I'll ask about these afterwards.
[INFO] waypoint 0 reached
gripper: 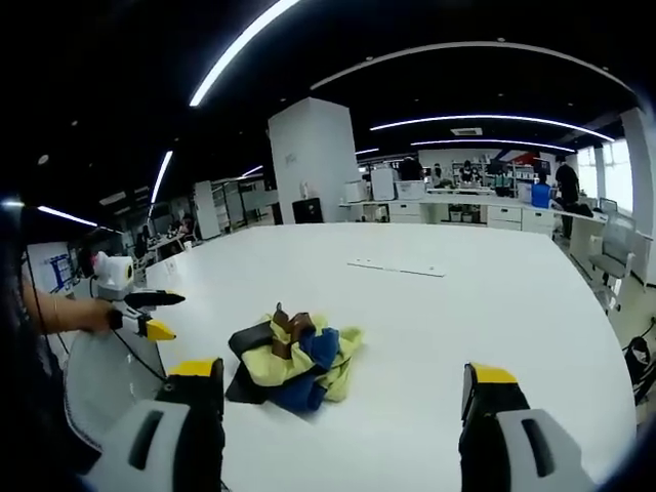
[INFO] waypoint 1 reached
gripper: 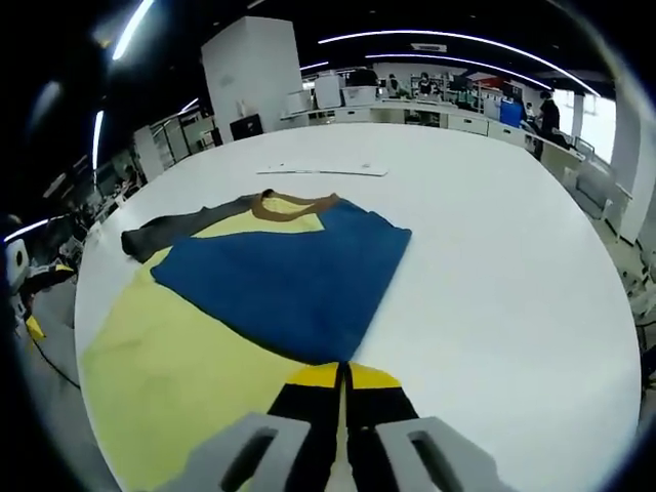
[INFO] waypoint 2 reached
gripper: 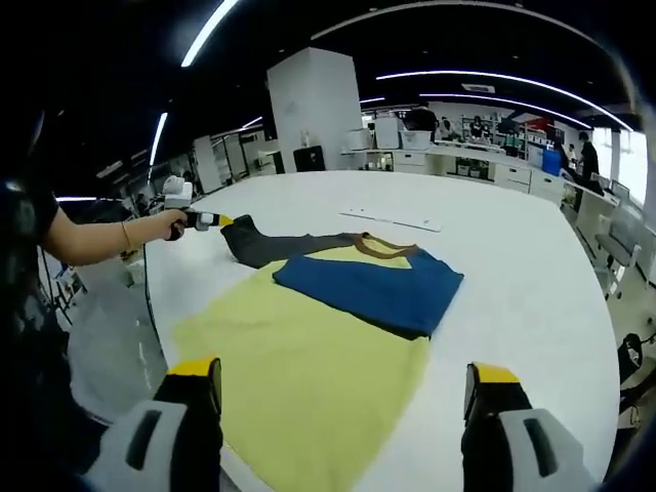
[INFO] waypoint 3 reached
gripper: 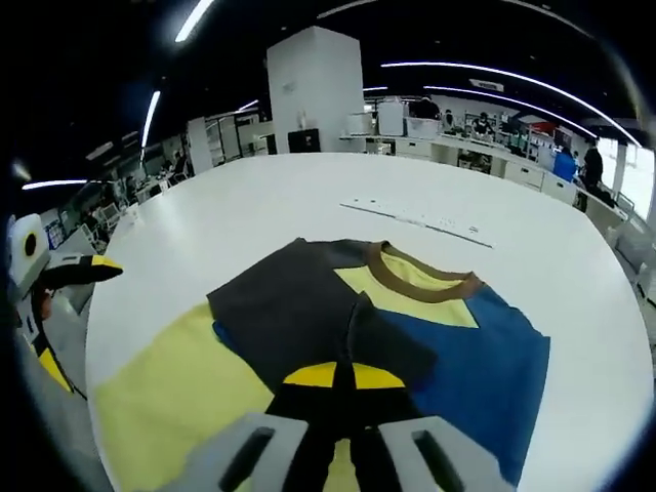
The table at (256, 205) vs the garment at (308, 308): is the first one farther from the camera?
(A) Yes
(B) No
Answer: A
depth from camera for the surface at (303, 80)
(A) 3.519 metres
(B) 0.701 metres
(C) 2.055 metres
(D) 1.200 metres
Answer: C
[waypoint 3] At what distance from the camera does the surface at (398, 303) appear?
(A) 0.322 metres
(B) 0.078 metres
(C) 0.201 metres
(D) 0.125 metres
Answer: C
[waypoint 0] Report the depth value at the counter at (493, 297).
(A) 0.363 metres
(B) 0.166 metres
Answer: A
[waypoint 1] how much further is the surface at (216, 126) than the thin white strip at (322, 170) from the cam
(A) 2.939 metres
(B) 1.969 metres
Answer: B
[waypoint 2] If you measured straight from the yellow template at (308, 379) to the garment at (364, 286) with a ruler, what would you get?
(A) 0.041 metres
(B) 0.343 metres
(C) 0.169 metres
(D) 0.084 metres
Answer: C
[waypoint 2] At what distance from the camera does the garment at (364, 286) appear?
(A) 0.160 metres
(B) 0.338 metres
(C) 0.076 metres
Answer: B
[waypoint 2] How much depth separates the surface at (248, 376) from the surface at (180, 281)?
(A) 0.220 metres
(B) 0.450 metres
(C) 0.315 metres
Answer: A
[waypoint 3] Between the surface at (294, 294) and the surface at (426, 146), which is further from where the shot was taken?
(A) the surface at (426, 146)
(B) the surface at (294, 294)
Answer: A
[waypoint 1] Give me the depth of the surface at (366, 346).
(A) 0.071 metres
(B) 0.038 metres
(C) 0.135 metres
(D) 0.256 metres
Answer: C
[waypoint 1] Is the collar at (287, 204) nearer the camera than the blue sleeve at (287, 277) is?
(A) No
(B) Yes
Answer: A
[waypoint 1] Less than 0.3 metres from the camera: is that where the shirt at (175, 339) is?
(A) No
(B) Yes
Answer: B
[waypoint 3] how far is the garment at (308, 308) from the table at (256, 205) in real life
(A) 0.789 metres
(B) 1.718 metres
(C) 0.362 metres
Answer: C
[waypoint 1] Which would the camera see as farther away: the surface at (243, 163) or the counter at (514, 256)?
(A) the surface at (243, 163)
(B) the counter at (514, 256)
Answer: A
